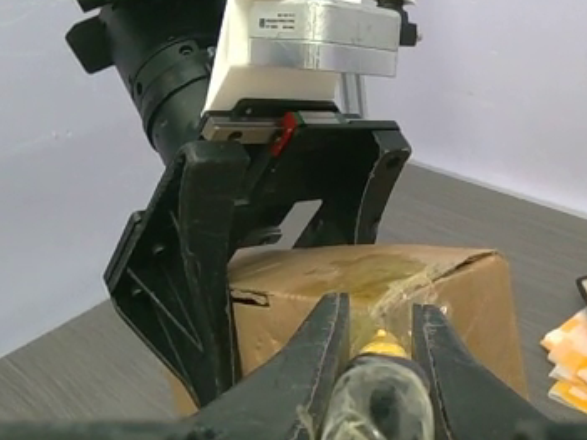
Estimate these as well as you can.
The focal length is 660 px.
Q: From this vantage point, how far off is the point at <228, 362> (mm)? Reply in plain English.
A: Seen from the camera, the point at <228, 362> lies at a depth of 262 mm.
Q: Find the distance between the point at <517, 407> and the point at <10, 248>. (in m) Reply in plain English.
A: A straight line from the point at <517, 407> to the point at <10, 248> would be 0.753 m long.
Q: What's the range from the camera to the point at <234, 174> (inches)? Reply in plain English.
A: The distance from the camera to the point at <234, 174> is 9.5 in.
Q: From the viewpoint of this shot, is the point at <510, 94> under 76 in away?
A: Yes.
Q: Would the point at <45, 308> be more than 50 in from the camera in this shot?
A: No.
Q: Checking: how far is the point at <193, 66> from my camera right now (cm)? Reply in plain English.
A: In this image, the depth of the point at <193, 66> is roughly 29.4 cm.
